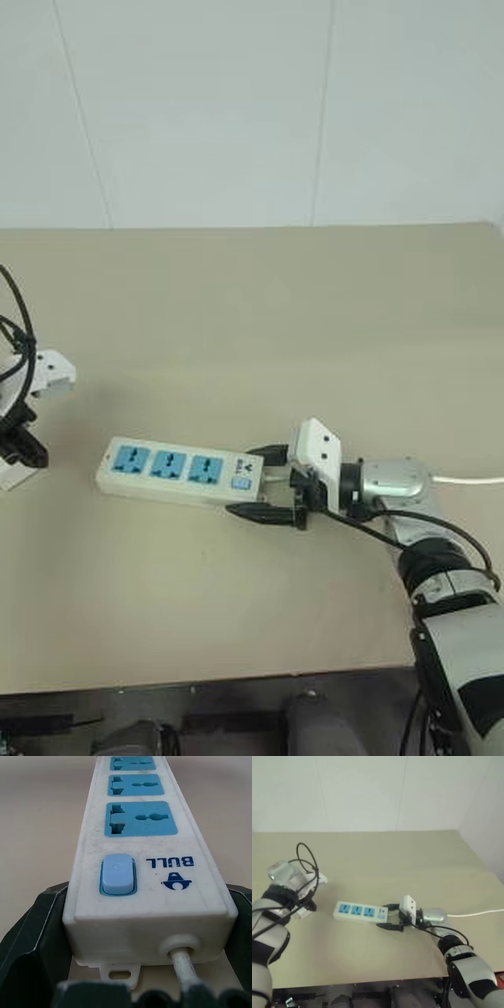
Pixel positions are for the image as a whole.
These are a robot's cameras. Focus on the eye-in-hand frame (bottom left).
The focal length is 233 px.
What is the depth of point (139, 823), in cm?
10.6
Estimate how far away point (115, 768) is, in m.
0.163
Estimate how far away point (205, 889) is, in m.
0.075
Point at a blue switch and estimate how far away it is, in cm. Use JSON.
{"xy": [116, 874], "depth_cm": 7.7}
